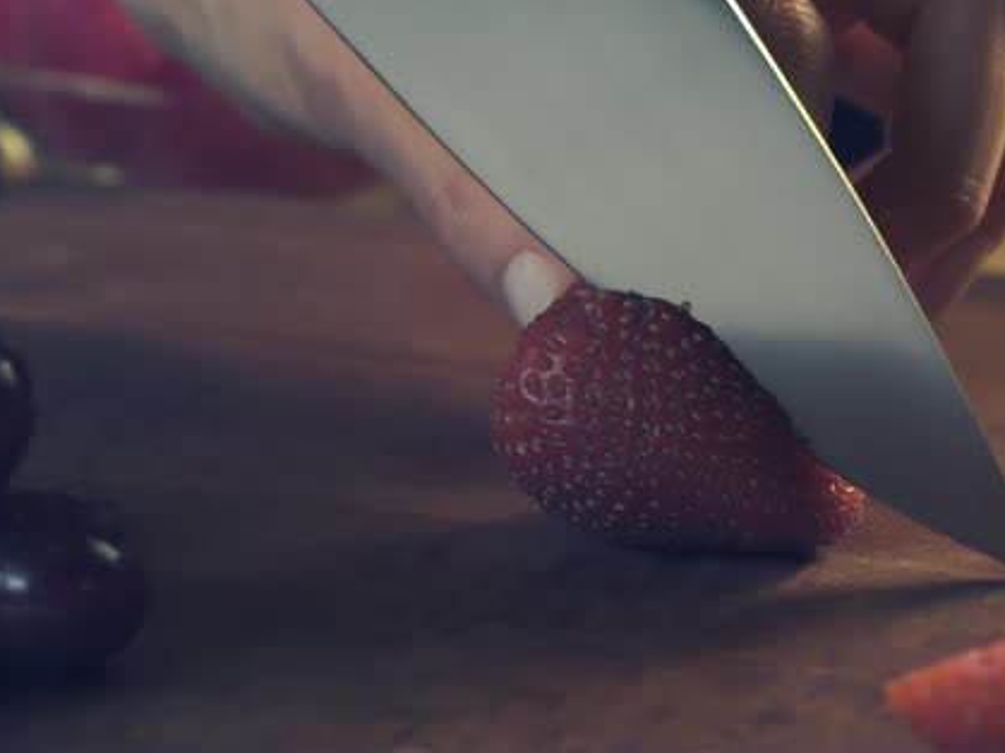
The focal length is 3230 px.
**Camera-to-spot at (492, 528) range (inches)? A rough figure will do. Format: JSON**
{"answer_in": 14}

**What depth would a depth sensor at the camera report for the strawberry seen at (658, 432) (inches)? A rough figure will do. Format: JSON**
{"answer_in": 13}

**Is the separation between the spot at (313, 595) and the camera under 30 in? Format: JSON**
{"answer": true}

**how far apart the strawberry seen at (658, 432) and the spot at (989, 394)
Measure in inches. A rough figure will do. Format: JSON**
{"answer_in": 3}

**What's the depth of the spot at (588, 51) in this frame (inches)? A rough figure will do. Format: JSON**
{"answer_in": 14}

